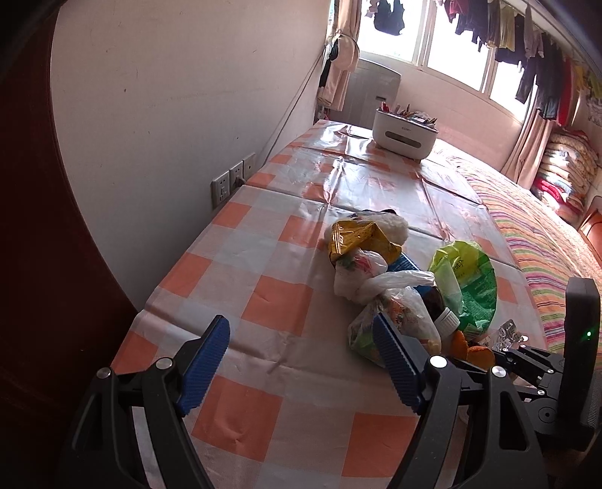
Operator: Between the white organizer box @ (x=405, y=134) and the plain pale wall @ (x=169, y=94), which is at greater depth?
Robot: Comparing the white organizer box @ (x=405, y=134) with the plain pale wall @ (x=169, y=94), the object at greater depth is the white organizer box.
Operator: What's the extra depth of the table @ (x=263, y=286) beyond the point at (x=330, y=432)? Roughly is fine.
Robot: The table @ (x=263, y=286) sits deeper in the scene than the point at (x=330, y=432), by 91 millimeters.
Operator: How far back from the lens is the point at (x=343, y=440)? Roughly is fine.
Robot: The distance from the camera to the point at (x=343, y=440) is 128 millimeters.
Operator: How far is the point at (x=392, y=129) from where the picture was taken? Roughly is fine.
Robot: The depth of the point at (x=392, y=129) is 565 millimeters.
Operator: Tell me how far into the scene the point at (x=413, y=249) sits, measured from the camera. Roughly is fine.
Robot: The point at (x=413, y=249) lies at roughly 298 millimeters from the camera.
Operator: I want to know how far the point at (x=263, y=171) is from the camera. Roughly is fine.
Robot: The photo places the point at (x=263, y=171) at a depth of 404 millimeters.
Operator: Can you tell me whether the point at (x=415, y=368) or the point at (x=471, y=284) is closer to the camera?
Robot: Between the point at (x=415, y=368) and the point at (x=471, y=284), the one closer to the camera is the point at (x=415, y=368).
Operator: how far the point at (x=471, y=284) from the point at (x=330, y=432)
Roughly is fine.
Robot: The direct distance between the point at (x=471, y=284) and the point at (x=330, y=432) works out to 234 millimeters.
